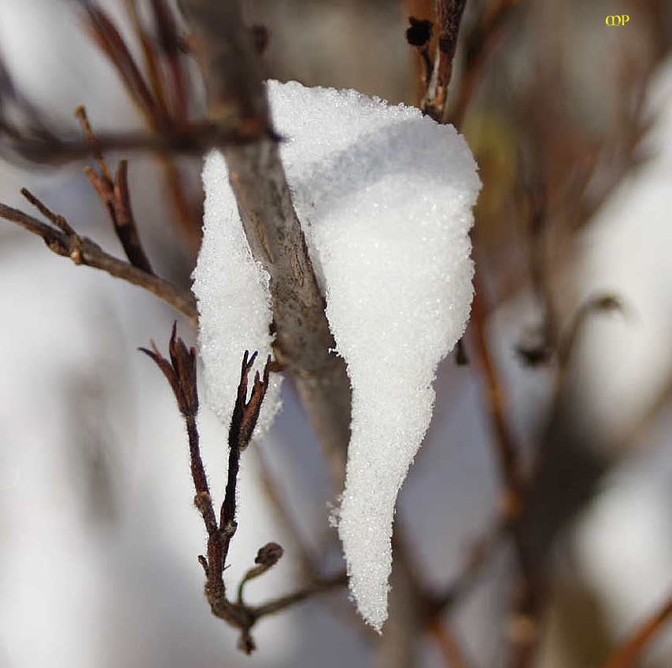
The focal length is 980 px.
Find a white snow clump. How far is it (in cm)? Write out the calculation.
Pixel: (363, 278)
Opposite edges: (348, 93), (375, 628)
Size in the image = sqrt((375 - 348)^2 + (628 - 93)^2) = 536 px
Actual size: about 7.9 cm
Depth = focal length * actual size / size in the image = 980 * 7.9 / 536 = 14.4 cm
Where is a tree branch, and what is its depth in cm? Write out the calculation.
Pixel: (227, 514)
Opposite edges: (175, 323), (253, 649)
Size in the image = sqrt((253 - 175)^2 + (649 - 323)^2) = 335 px
Actual size: about 4.8 cm
Depth = focal length * actual size / size in the image = 980 * 4.8 / 335 = 14.0 cm
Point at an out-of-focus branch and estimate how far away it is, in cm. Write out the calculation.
Pixel: (116, 199)
Opposite edges: (79, 108), (149, 273)
Size in the image = sqrt((149 - 79)^2 + (273 - 108)^2) = 179 px
Actual size: about 2.8 cm
Depth = focal length * actual size / size in the image = 980 * 2.8 / 179 = 15.3 cm
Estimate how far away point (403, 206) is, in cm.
14.2
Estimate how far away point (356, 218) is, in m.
0.143
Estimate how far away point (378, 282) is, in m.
0.143
